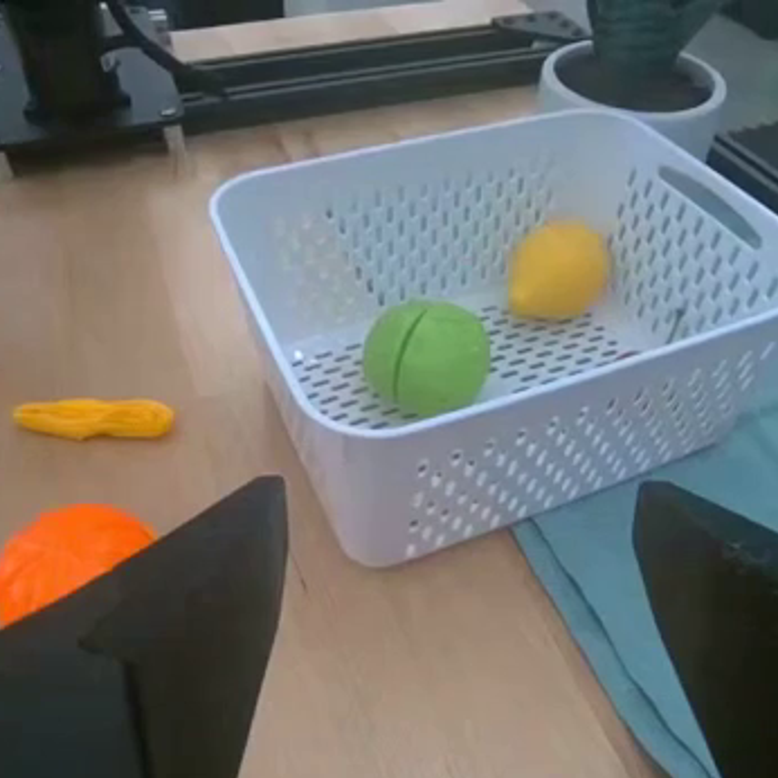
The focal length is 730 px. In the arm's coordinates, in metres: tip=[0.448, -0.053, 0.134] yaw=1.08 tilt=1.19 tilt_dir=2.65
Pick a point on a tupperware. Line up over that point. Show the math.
Tupperware: at (513, 338)
Going straight down, the gripper lands: below the picture
Gap right in the picture ~ 0.044 m
Gap up in the picture ~ 0.210 m
Picture right, in the arm's axes = (cos(yaw), sin(yaw)) = (cos(1.08), sin(1.08)) = (0.471, 0.882)
Picture up, in the arm's axes = (-sin(yaw), cos(yaw)) = (-0.882, 0.471)
Move = gap right * picture right + gap up * picture up = 0.044 * (0.471, 0.882) + 0.210 * (-0.882, 0.471) = (-0.164, 0.138) m
New position = tip + move = (0.448, -0.053) + (-0.164, 0.138) = (0.284, 0.085) m
Length of the move = sqrt((-0.164)**2 + 0.138**2) = 0.214 m
Lined up before moving (within 0.02 m)? 0.214 >= 0.02, so no
